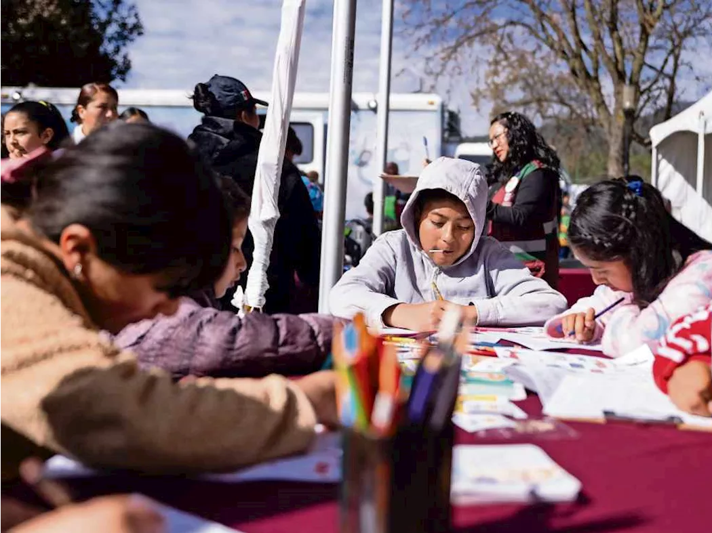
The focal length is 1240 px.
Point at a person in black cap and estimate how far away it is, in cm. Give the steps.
Position in the image: (239, 163)
Endpoints: (211, 78), (312, 310)
Apparent size = √((312 − 211)² + (310 − 78)²) = 253 px
Physical size ≈ 71.9 cm
Depth = focal length × physical size ÷ apparent size = 1240 × 71.9 ÷ 253 = 352.4 cm
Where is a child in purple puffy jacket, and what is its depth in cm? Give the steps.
Position in the image: (229, 331)
Endpoints: (113, 340), (331, 322)
Apparent size = √((331 − 113)² + (340 − 322)²) = 219 px
Physical size ≈ 37.2 cm
Depth = focal length × physical size ÷ apparent size = 1240 × 37.2 ÷ 219 = 210.6 cm
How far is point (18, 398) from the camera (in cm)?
165.7
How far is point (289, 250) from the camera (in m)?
3.477
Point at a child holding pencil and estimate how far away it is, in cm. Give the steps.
Position in the image: (443, 263)
Endpoints: (344, 273), (561, 294)
Apparent size = √((561 − 344)² + (294 − 273)²) = 218 px
Physical size ≈ 52.2 cm
Depth = focal length × physical size ÷ apparent size = 1240 × 52.2 ÷ 218 = 296.9 cm
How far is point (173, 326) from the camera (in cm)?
209.0
